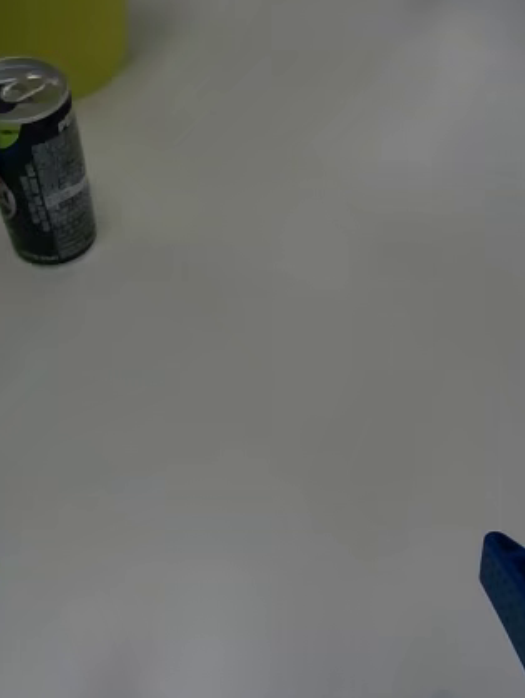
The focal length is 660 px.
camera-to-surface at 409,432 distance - 13.7 in.
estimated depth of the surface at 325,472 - 13.0 in.
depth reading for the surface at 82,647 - 10.9 in.
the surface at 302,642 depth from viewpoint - 11.2 in.
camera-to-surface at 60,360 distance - 14.0 in.
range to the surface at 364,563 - 12.1 in.
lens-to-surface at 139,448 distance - 13.0 in.
